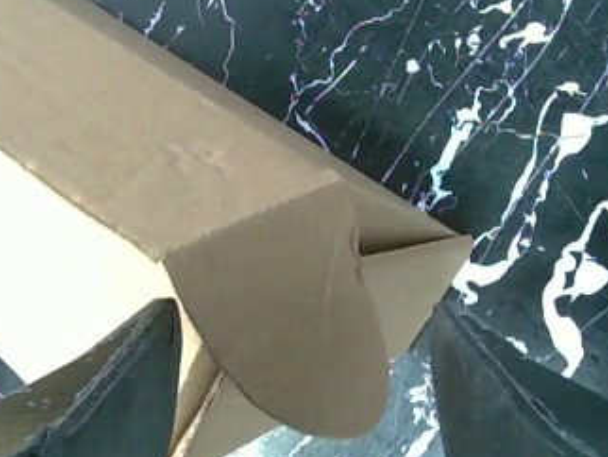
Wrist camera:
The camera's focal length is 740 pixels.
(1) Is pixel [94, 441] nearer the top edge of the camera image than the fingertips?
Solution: no
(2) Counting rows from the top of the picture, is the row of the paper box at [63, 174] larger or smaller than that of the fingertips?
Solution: smaller
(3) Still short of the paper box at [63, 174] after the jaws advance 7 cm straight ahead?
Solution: no
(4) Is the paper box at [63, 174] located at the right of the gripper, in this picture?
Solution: no
